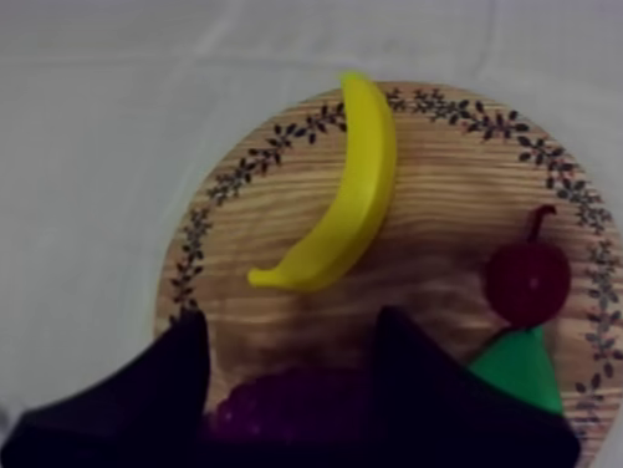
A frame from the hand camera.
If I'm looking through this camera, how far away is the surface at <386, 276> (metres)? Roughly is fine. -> 0.29 metres
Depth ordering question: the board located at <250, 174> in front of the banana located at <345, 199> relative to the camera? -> no
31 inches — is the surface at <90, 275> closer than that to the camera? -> yes
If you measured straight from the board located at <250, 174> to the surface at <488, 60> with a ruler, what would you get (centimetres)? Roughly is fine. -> 19 centimetres
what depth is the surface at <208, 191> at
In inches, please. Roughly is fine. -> 13 inches
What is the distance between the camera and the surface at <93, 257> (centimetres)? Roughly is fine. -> 37 centimetres
